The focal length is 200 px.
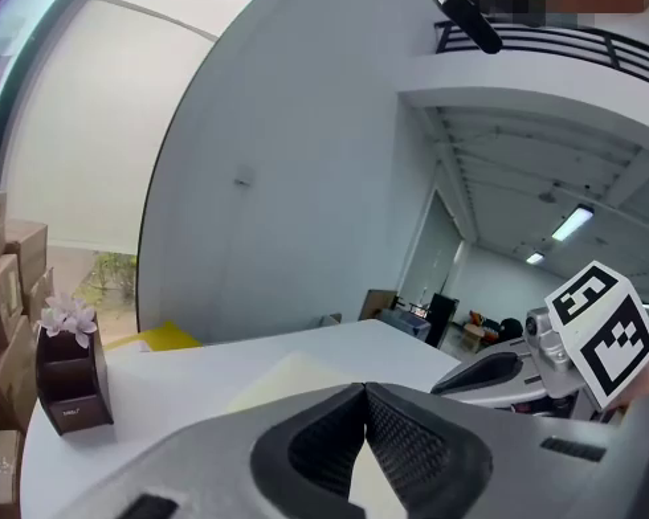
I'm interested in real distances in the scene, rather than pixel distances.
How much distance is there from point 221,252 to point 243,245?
4.28 inches

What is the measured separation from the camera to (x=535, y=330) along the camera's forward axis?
0.10 metres

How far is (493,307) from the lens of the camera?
3.56 metres

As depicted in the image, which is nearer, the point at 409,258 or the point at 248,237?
the point at 248,237

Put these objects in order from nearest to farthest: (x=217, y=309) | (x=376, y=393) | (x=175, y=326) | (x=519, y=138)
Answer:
(x=376, y=393) → (x=175, y=326) → (x=217, y=309) → (x=519, y=138)

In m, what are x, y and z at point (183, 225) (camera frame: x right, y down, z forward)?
(-0.598, -0.153, 0.791)

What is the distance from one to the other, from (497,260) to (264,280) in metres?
5.05

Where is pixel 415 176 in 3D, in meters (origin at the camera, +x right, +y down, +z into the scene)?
(0.903, -0.883, 1.883)

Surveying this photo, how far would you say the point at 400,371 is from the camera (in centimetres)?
55.5

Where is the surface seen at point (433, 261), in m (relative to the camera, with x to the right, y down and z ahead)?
(2.049, 0.000, 3.427)

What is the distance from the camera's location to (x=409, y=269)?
2751 millimetres

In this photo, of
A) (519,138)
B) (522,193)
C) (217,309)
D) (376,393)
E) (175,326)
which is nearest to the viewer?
(376,393)

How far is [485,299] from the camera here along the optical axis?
145.67 inches

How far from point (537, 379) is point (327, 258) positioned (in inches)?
52.97

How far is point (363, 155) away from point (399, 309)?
1.75m

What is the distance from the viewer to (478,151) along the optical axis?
181.2cm

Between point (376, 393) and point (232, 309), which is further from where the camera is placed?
point (232, 309)

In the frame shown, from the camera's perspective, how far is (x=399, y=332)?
880 mm

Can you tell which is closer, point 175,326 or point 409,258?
point 175,326

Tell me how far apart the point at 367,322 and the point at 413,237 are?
1.67 meters

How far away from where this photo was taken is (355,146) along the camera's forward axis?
1.27 metres

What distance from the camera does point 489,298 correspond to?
3.65 meters

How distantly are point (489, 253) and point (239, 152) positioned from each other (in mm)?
5189
